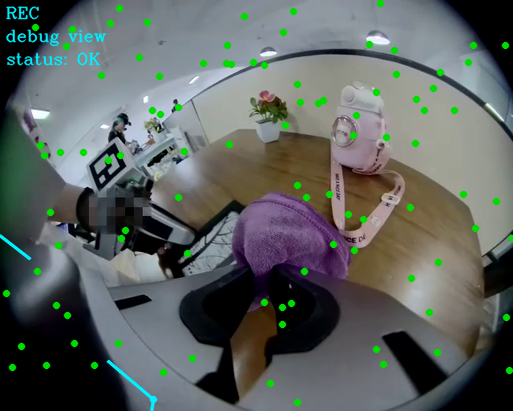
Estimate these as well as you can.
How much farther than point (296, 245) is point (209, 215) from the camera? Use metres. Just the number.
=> 0.127
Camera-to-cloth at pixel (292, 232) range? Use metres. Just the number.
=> 0.096
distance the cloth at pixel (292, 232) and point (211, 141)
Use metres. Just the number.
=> 1.100
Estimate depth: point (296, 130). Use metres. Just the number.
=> 0.398
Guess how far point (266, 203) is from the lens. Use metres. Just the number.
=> 0.104
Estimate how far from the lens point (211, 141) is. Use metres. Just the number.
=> 0.926
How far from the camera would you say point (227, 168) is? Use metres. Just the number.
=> 0.319
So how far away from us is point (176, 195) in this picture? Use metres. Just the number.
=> 0.293
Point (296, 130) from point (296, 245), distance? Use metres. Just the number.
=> 0.444
